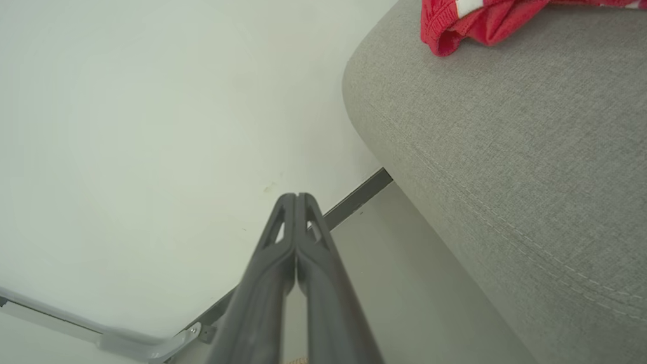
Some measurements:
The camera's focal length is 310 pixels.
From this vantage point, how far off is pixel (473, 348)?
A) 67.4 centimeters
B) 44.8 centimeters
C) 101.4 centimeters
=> B) 44.8 centimeters
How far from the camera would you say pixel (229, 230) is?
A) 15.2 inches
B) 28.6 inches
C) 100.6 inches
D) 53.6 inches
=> B) 28.6 inches
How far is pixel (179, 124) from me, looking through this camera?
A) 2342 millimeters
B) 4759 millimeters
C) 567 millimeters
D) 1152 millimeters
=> C) 567 millimeters
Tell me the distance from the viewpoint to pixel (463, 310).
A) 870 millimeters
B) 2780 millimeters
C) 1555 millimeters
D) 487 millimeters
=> D) 487 millimeters
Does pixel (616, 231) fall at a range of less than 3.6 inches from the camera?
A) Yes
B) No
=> B) No
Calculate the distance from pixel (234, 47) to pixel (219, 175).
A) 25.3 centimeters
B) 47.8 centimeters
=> A) 25.3 centimeters
